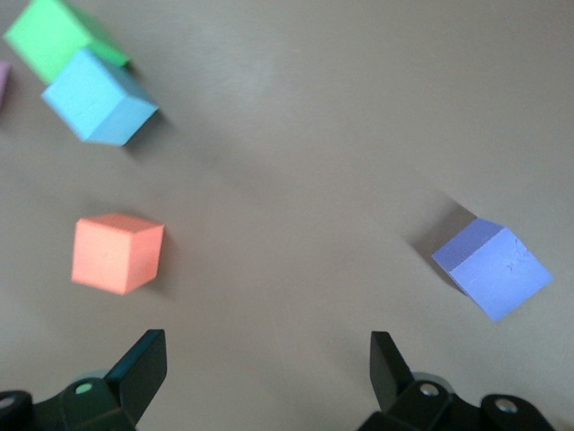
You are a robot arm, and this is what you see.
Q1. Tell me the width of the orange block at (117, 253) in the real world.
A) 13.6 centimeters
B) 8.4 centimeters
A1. B) 8.4 centimeters

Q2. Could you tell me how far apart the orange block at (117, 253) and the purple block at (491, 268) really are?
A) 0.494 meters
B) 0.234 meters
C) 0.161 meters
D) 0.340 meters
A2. D) 0.340 meters

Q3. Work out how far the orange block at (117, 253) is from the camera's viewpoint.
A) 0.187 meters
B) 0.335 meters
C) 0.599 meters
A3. B) 0.335 meters

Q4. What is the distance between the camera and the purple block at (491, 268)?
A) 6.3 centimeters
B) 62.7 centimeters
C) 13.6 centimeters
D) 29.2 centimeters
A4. D) 29.2 centimeters

